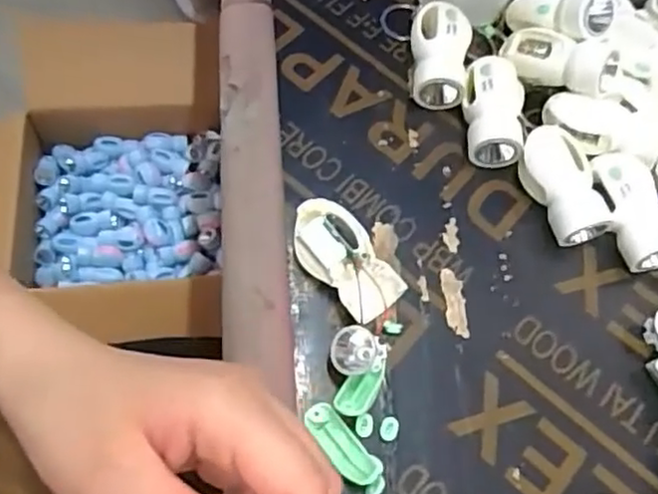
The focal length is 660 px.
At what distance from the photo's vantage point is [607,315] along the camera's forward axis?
353mm

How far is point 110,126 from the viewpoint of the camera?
1035 mm

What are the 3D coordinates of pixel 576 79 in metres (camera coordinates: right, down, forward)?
(0.140, -0.095, 0.375)

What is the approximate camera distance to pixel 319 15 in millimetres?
415

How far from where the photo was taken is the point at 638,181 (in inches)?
14.11

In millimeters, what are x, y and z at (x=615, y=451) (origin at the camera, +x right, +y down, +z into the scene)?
(138, 98, 323)

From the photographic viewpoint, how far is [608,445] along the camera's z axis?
324 mm

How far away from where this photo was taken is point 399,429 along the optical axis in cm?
31.4

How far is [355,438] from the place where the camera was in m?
0.306

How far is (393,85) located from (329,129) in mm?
52

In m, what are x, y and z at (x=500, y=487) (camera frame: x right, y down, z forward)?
(0.079, 0.111, 0.311)

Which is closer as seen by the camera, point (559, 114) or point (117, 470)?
point (117, 470)

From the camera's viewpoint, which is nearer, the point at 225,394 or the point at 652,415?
the point at 225,394

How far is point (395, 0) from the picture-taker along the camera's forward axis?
1.408 feet

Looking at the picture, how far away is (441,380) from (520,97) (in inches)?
6.71

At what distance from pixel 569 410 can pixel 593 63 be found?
0.616 ft

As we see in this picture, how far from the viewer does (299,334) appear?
330 mm

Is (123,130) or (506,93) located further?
(123,130)

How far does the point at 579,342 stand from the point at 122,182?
81.7 centimetres

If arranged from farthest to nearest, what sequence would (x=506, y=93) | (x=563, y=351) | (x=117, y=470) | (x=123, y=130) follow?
(x=123, y=130)
(x=506, y=93)
(x=563, y=351)
(x=117, y=470)

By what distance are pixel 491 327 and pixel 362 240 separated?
0.264ft

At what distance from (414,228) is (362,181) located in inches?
1.54

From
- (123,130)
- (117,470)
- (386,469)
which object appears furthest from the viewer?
(123,130)
